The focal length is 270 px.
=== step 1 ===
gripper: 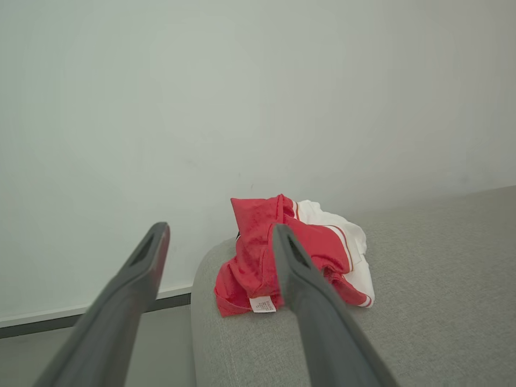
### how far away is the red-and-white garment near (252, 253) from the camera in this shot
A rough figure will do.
32 cm

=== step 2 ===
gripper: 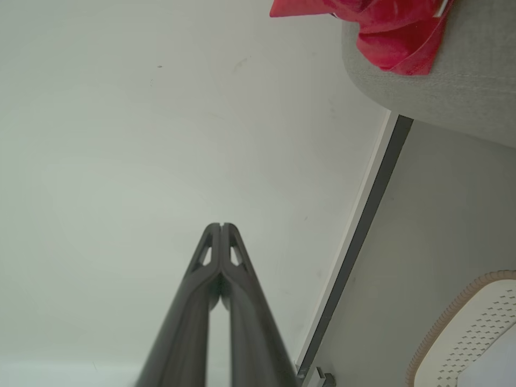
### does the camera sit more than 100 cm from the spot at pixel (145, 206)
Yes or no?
No

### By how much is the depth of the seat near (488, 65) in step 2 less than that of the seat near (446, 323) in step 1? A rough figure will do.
9 cm

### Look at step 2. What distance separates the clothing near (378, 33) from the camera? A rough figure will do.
23 cm

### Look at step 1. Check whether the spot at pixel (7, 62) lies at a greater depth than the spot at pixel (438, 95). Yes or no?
No

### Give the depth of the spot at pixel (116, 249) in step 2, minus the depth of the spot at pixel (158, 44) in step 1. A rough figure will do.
14 cm

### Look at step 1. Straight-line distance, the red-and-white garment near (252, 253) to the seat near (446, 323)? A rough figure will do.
21 cm

